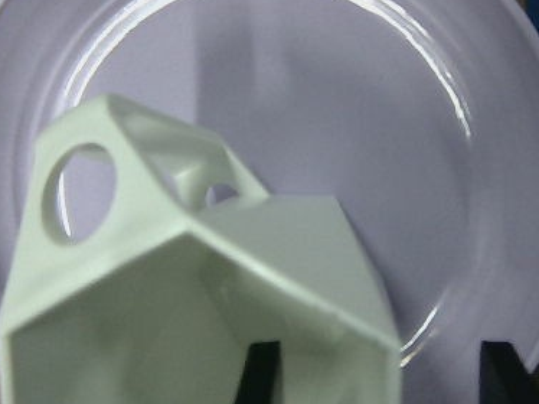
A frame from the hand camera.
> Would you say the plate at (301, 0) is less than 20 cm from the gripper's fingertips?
Yes.
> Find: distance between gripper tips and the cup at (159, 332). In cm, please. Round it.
6 cm.
